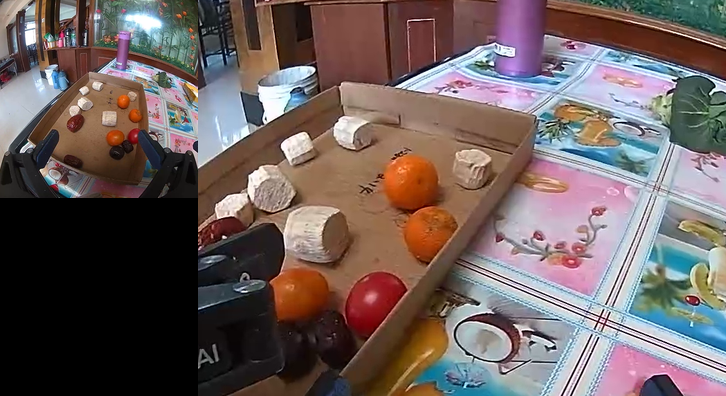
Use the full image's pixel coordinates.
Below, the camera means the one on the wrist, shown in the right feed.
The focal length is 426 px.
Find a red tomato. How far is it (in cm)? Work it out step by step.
Position in the image: (374, 302)
Opposite edges: (348, 328), (391, 273)
Size in the image = sqrt((391 - 348)^2 + (328 - 273)^2) = 70 px
Physical size ≈ 3.3 cm
Depth = focal length * physical size / size in the image = 426 * 3.3 / 70 = 20.1 cm
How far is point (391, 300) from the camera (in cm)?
18.9
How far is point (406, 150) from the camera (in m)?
0.336
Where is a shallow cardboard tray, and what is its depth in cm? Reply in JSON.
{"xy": [494, 186], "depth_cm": 25.2}
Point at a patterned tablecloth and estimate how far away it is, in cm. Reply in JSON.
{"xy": [708, 304], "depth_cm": 23.1}
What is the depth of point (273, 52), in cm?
173.6
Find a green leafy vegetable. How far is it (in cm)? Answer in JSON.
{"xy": [705, 117], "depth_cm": 37.5}
